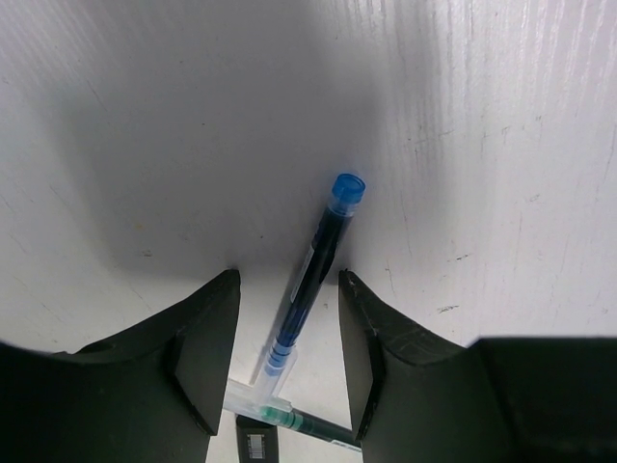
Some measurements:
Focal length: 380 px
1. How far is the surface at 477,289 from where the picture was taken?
Roughly 156 millimetres from the viewpoint.
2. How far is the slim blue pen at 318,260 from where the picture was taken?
Roughly 139 millimetres from the viewpoint.
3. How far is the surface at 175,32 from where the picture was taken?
Roughly 93 millimetres from the viewpoint.
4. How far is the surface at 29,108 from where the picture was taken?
Roughly 105 millimetres from the viewpoint.
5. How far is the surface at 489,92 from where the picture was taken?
Roughly 103 millimetres from the viewpoint.
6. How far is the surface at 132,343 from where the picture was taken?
Roughly 76 millimetres from the viewpoint.
